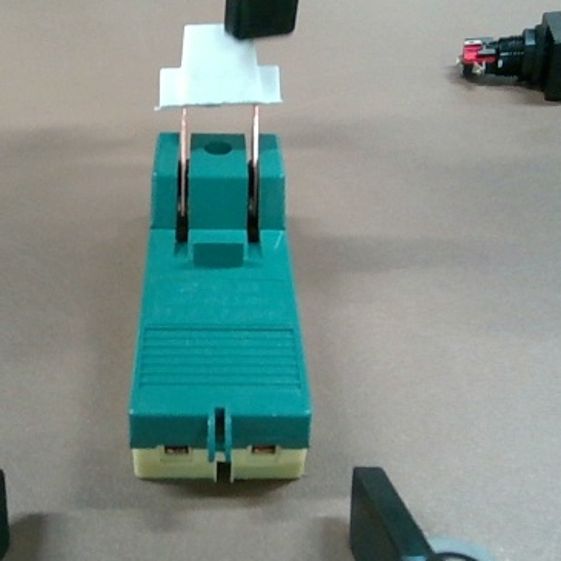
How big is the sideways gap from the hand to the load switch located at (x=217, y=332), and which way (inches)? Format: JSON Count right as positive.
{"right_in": 0.4}
